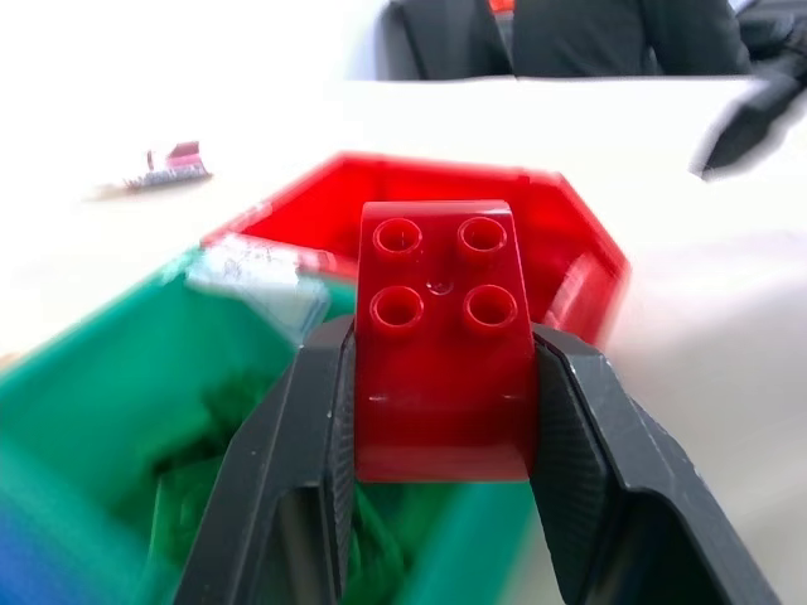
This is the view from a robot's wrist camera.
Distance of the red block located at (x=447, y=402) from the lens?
8.0 cm
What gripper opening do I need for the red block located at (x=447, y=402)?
2.9 cm
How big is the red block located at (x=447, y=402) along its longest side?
5.3 cm
